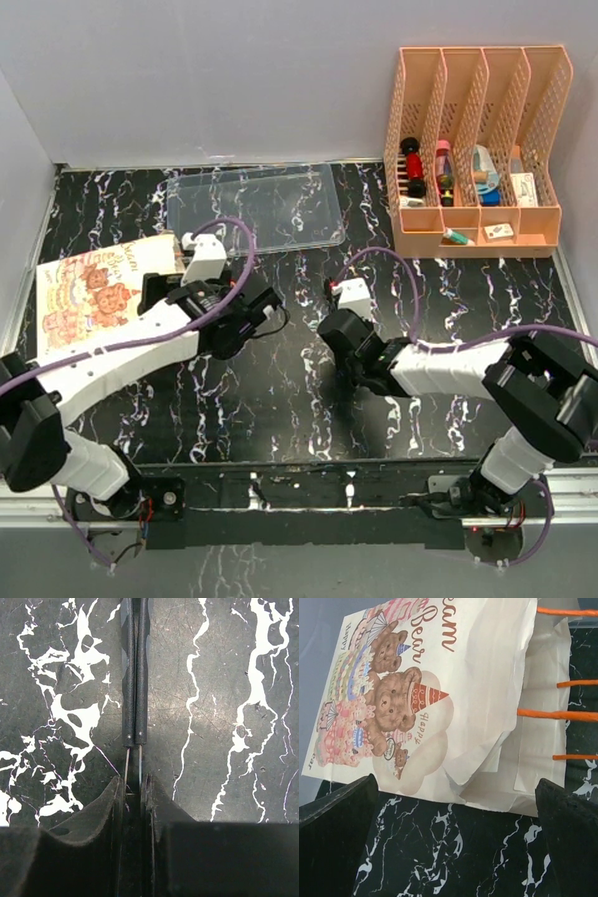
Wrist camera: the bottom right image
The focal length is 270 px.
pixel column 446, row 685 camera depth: 212 millimeters.
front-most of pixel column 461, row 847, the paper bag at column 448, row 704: The paper bag at column 448, row 704.
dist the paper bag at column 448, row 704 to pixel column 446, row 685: 16 millimeters.
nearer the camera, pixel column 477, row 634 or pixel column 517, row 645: Pixel column 517, row 645.
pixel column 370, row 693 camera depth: 261 millimeters.
